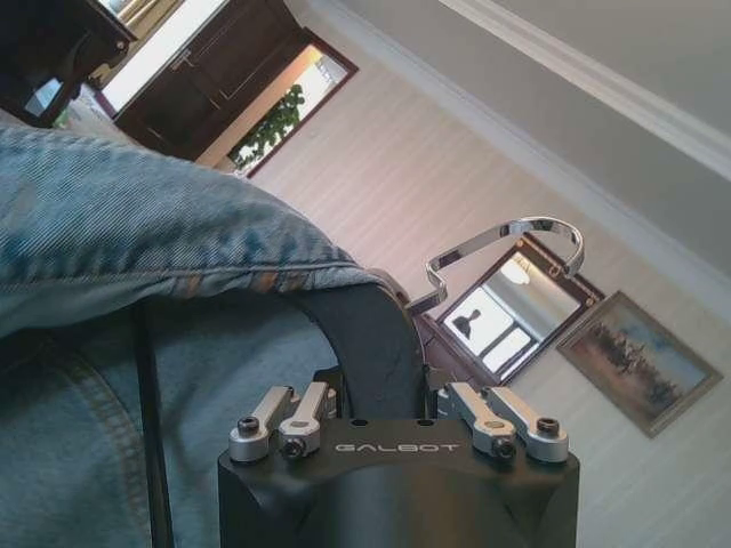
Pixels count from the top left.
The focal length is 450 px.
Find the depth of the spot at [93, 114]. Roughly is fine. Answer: 12 ft.
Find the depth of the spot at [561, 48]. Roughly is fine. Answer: 9 ft.
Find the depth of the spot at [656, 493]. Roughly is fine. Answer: 9 ft.
